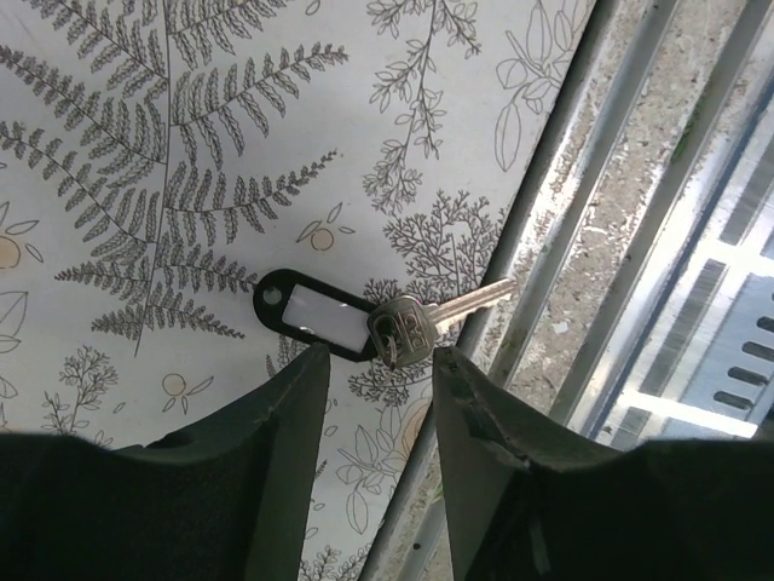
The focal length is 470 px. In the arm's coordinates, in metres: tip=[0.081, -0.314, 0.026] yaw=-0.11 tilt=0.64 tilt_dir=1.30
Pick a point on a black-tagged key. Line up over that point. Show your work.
Black-tagged key: pixel (351, 324)
Where the gripper would land: (374, 342)
Gap right in the image ≈ -0.008 m
Gap up in the image ≈ 0.005 m
Image right, in the arm's axes = (cos(yaw), sin(yaw)) = (cos(-0.11), sin(-0.11)) = (0.994, -0.110)
Image up, in the arm's axes = (-sin(yaw), cos(yaw)) = (0.110, 0.994)
Move = gap right · image right + gap up · image up = -0.008 · (0.994, -0.110) + 0.005 · (0.110, 0.994) = (-0.007, 0.006) m
New position = tip + move = (0.081, -0.314) + (-0.007, 0.006) = (0.074, -0.308) m
Length of the move = √((-0.007)² + 0.006²) = 0.009 m
Already lined up (within 0.02 m)? 0.009 < 0.02, so yes
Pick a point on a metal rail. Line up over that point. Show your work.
Metal rail: pixel (583, 206)
Where the gripper would land: (374, 342)
Gap right in the image ≈ 0.071 m
Gap up in the image ≈ 0.045 m
Image right, in the arm's axes = (cos(yaw), sin(yaw)) = (cos(-0.11), sin(-0.11)) = (0.994, -0.110)
Image up, in the arm's axes = (-sin(yaw), cos(yaw)) = (0.110, 0.994)
Move = gap right · image right + gap up · image up = 0.071 · (0.994, -0.110) + 0.045 · (0.110, 0.994) = (0.076, 0.037) m
New position = tip + move = (0.081, -0.314) + (0.076, 0.037) = (0.157, -0.277) m
Length of the move = √(0.076² + 0.037²) = 0.085 m
Already lined up (within 0.02 m)? 0.085 ≥ 0.02, so no
